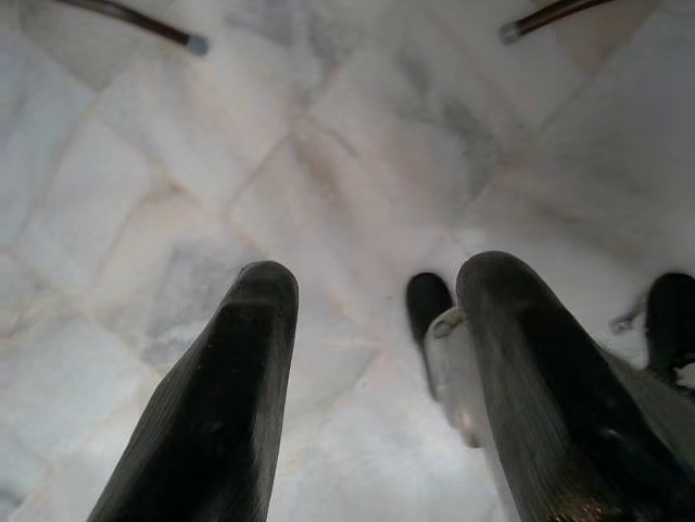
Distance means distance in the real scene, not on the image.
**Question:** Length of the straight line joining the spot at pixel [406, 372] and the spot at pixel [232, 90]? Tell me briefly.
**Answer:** I'd say 0.490 m.

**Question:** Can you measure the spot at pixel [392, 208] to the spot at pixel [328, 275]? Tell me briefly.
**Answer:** Straight line: 0.135 m.

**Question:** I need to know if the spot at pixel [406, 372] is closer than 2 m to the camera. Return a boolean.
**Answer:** True

